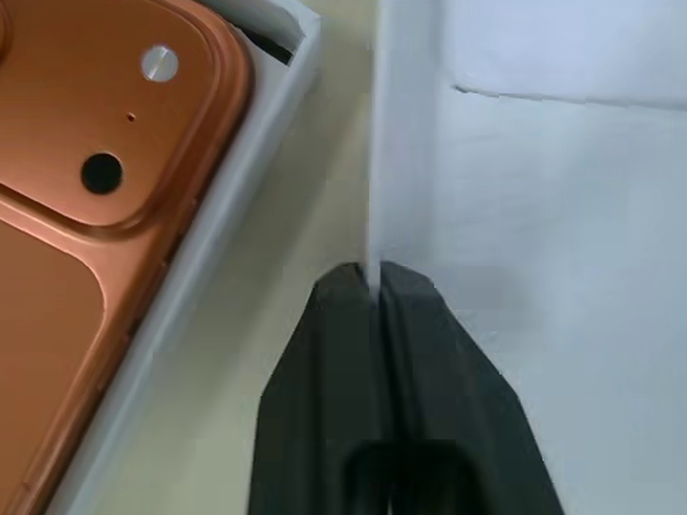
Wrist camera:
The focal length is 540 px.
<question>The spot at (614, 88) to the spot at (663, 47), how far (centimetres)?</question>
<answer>1.4 cm.</answer>
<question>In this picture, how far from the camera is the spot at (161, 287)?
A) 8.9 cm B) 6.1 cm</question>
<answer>A</answer>
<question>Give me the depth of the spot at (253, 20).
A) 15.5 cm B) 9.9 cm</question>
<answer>B</answer>
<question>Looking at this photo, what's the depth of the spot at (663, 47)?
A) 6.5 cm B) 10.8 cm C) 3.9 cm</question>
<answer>B</answer>
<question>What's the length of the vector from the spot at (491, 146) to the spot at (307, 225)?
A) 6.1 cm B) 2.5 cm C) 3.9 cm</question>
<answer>C</answer>
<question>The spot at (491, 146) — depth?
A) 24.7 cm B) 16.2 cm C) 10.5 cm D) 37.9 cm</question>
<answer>C</answer>
